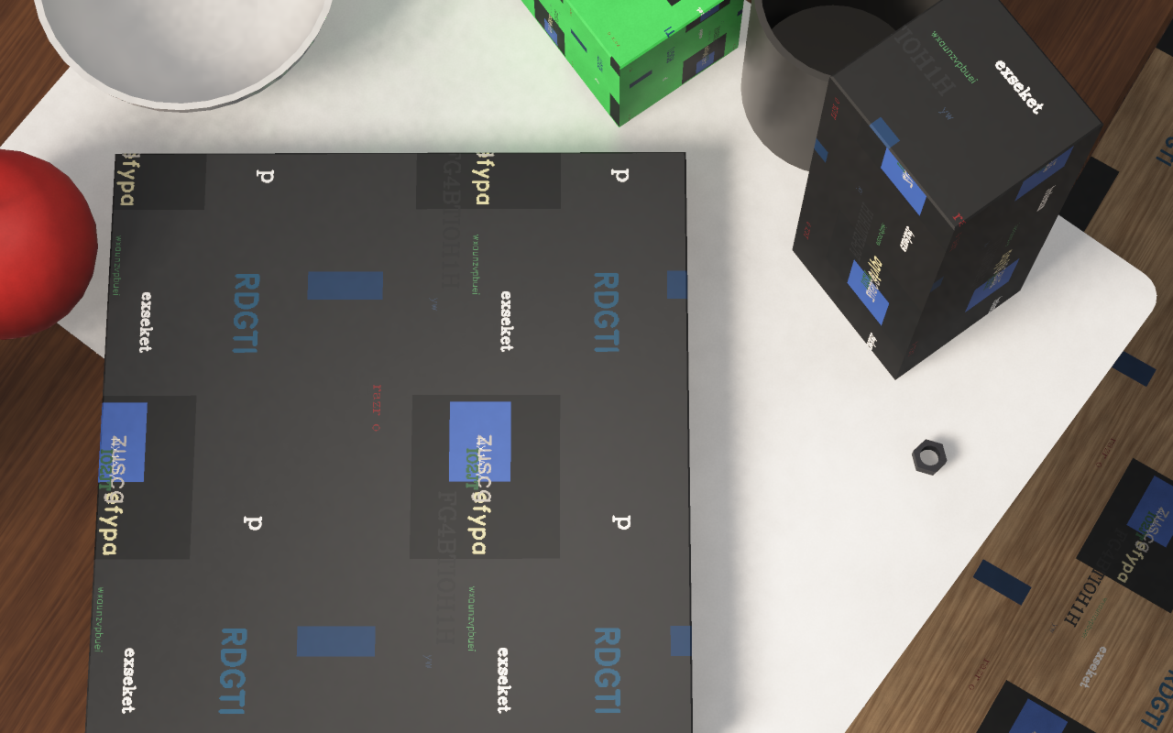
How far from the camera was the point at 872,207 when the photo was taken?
999 millimetres

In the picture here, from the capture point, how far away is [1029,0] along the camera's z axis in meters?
1.171

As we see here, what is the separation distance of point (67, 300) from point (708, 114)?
0.291m

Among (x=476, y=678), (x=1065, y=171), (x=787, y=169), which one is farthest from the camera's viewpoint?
(x=787, y=169)

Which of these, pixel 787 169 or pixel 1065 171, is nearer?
pixel 1065 171

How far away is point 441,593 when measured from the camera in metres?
1.074

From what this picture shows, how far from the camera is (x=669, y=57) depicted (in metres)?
1.116

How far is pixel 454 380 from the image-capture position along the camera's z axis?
1.099 meters

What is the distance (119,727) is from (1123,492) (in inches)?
45.99

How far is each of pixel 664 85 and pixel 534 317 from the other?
0.403 ft

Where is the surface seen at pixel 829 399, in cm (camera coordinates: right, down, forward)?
(10.4, 1.4, 112.0)

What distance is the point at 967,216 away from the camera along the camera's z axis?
3.059ft

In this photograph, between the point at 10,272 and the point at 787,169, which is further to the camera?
the point at 787,169

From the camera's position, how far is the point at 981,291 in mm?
1072

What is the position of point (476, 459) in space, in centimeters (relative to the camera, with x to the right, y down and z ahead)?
(-4.6, 3.9, 108.9)

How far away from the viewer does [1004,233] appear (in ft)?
3.272

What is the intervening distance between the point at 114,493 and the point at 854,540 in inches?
12.22
